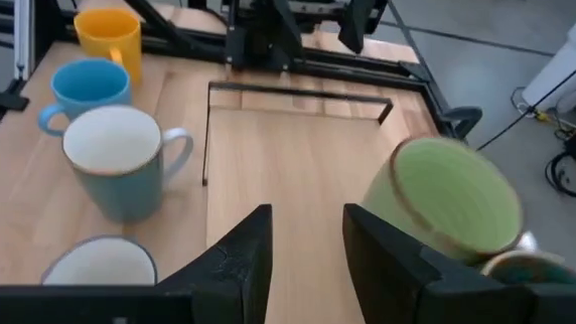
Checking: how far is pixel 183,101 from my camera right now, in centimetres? 54.1
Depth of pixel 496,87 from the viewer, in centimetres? 257.8
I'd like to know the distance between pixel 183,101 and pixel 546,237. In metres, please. 1.976
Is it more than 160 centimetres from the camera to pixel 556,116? Yes
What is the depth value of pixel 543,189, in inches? 76.4
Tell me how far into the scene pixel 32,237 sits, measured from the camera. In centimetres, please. 36.0
